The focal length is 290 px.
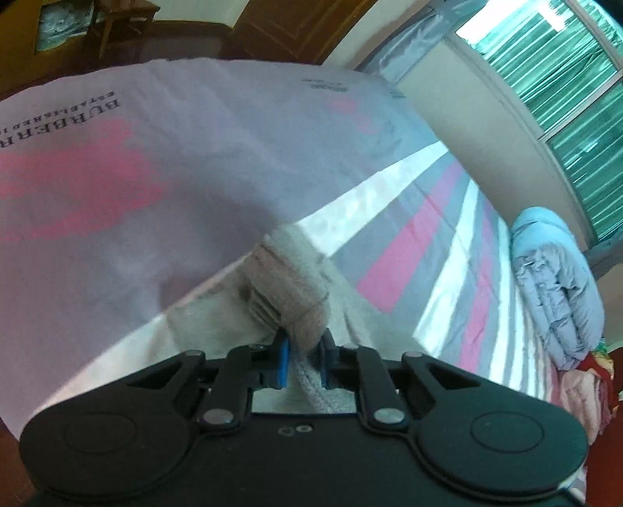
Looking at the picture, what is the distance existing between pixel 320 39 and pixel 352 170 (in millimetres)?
1597

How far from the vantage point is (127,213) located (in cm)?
19.8

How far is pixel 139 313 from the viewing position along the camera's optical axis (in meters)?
0.17

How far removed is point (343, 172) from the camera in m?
0.41

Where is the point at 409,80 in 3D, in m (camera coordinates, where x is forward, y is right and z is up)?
(1.269, 0.634, 1.063)

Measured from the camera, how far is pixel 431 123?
4.361 feet

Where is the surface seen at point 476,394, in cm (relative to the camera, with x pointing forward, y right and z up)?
(6.2, 4.9, -3.4)

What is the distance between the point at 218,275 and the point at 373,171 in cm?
35.9

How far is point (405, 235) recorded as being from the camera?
16.70 inches

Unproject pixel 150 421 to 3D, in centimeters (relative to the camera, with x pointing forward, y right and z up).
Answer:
(5.4, -3.5, -3.6)

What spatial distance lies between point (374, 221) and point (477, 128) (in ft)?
4.59

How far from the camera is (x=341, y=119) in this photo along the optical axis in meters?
0.51

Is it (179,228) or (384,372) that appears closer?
(384,372)

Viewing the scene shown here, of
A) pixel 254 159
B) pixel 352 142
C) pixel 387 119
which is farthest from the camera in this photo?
pixel 387 119

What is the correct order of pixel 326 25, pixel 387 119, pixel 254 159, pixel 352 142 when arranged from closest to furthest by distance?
pixel 254 159, pixel 352 142, pixel 387 119, pixel 326 25

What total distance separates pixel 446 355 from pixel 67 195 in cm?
47.1

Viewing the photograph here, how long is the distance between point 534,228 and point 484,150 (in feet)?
2.30

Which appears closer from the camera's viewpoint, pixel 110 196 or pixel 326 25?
pixel 110 196

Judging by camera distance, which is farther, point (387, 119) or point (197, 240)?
point (387, 119)

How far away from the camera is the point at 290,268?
16.2 centimetres

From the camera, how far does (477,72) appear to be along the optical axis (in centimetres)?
105.8

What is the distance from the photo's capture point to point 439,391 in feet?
0.22

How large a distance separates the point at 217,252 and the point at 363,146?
0.39 metres
